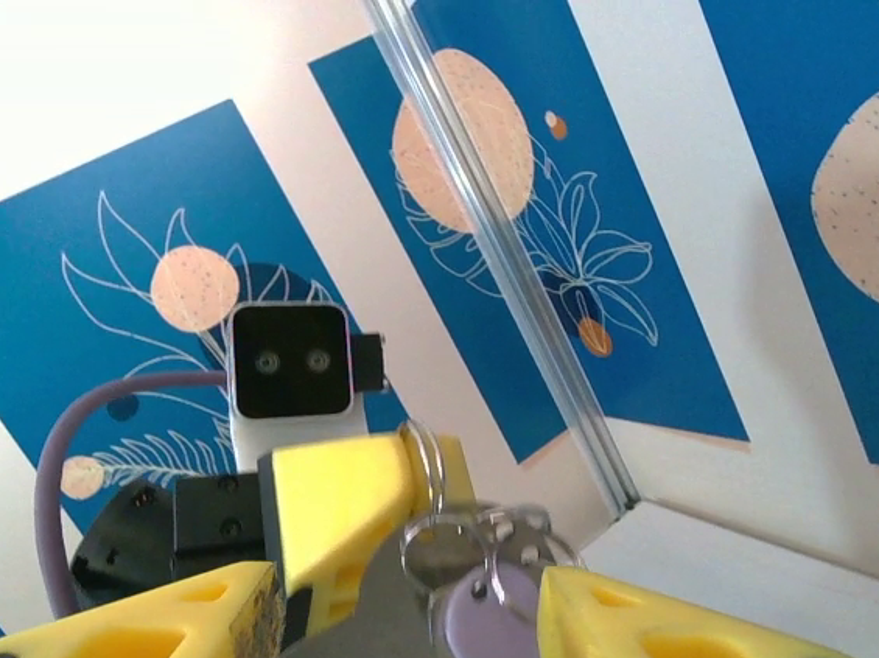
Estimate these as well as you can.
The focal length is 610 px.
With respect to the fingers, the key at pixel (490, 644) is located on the right.
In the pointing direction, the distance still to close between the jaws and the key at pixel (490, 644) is 0.4 inches.
